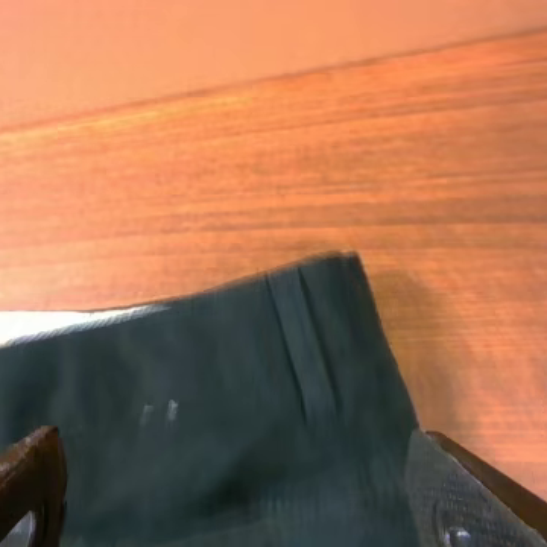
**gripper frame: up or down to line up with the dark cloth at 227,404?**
Down

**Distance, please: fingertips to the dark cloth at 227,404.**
Approx. 5.1 in

